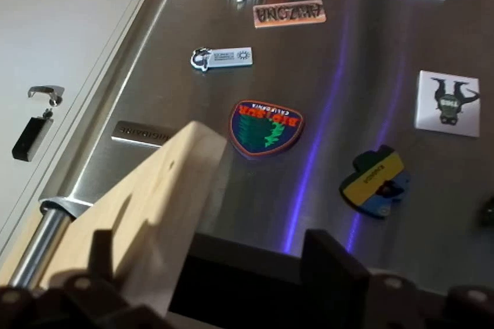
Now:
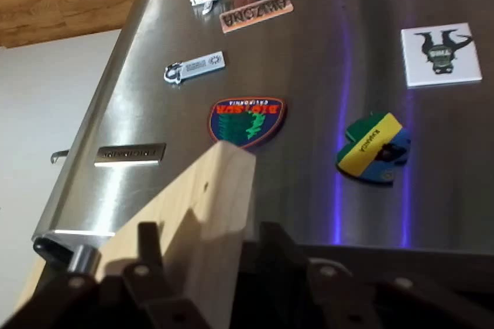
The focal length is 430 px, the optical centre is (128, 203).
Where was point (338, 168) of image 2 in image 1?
[342, 195]
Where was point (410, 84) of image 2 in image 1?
[417, 126]
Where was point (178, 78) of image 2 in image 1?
[204, 66]
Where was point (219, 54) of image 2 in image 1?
[248, 49]
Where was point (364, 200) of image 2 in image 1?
[359, 229]
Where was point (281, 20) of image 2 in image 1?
[311, 28]
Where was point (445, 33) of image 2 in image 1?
[457, 84]
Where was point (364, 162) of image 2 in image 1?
[366, 193]
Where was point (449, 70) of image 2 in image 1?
[454, 122]
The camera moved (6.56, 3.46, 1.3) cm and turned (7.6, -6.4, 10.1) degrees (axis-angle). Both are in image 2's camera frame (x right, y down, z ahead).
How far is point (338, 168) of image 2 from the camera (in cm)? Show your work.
Match in image 1: (342, 195)
Lens distortion: small
With the camera's turn undone = (342, 195) rotated by (-7.6, 6.4, -10.1) degrees = (406, 209)
Parallax in x = 406 - 338 = 68 px
Pixels from centre = 406 - 128 = 278 px
Depth = (focal length * move right - pixels from centre * move ahead) / parallax = (430 * 6.56 - 278 * 1.3) / 68 = (2820.8 - 361.4) / 68 = 2459.4 / 68 = 36.2 cm
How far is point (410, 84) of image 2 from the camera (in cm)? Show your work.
Match in image 1: (417, 126)
Lens distortion: small
With the camera's turn undone = (417, 126) rotated by (-7.6, 6.4, -10.1) degrees = (470, 123)
Parallax in x = 470 - 410 = 60 px
Pixels from centre = 470 - 128 = 342 px
Depth = (focal length * move right - pixels from centre * move ahead) / parallax = (430 * 6.56 - 342 * 1.3) / 60 = (2820.8 - 444.6) / 60 = 2376.2 / 60 = 39.6 cm
